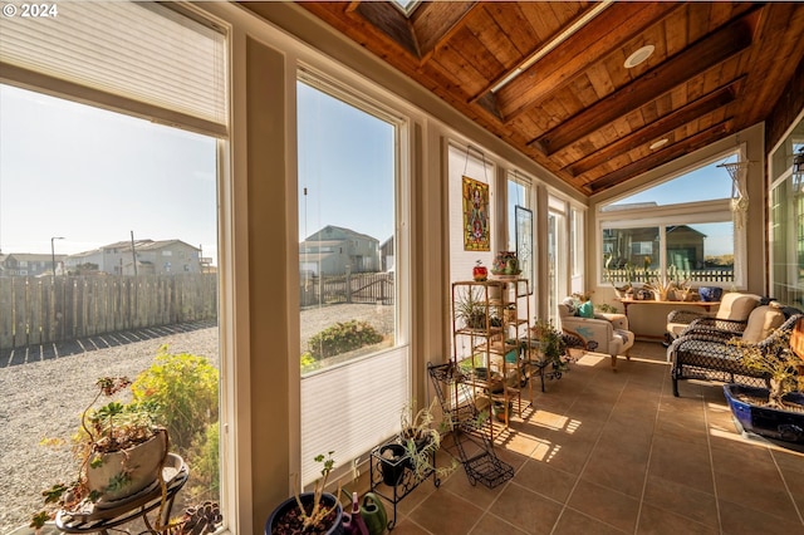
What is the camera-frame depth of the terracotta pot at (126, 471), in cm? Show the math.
Edges: (86, 484), (168, 450)
Real size across the line of sight ~ 27.7 cm
Size in the image = sqrt((168 - 86)**2 + (484 - 450)**2) = 89 px
Focal length ~ 320 px
Depth = focal length * real size / size in the image = 320 * 27.7 / 89 = 99.6 cm
